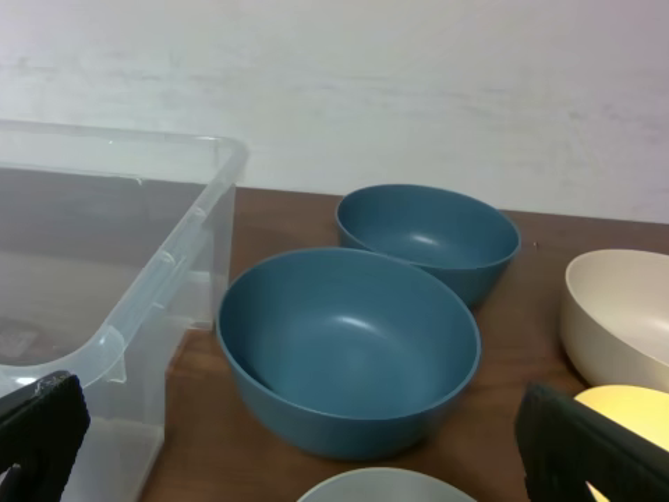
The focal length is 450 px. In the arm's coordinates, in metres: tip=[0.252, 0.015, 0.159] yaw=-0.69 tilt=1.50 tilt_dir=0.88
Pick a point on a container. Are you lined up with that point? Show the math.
Container: pixel (154, 314)
Going straight down, the gripper lands: below the image
Offset right in the image ≈ -0.063 m
Offset up in the image ≈ 0.097 m
Image right, in the arm's axes = (cos(yaw), sin(yaw)) = (cos(-0.69), sin(-0.69)) = (0.771, -0.637)
Image up, in the arm's axes = (-sin(yaw), cos(yaw)) = (0.637, 0.771)
Move = offset right × image right + offset up × image up = -0.063 × (0.771, -0.637) + 0.097 × (0.637, 0.771) = (0.013, 0.115) m
Goal = tip + move = (0.252, 0.015) + (0.013, 0.115) = (0.265, 0.130) m
Length of the move = √(0.013² + 0.115²) = 0.116 m
Lined up (within 0.02 m)? 0.116 ≥ 0.02, so no
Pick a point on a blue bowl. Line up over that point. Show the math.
Blue bowl: pixel (349, 347)
Going straight down, the gripper lands: below the image
Offset right in the image ≈ 0.041 m
Offset up in the image ≈ 0.211 m
Image right, in the arm's axes = (cos(yaw), sin(yaw)) = (cos(-0.69), sin(-0.69)) = (0.771, -0.637)
Image up, in the arm's axes = (-sin(yaw), cos(yaw)) = (0.637, 0.771)
Move = offset right × image right + offset up × image up = 0.041 × (0.771, -0.637) + 0.211 × (0.637, 0.771) = (0.166, 0.137) m
Goal = tip + move = (0.252, 0.015) + (0.166, 0.137) = (0.418, 0.152) m
Length of the move = √(0.166² + 0.137²) = 0.215 m
Lined up before moving (within 0.02 m)? 0.215 ≥ 0.02, so no
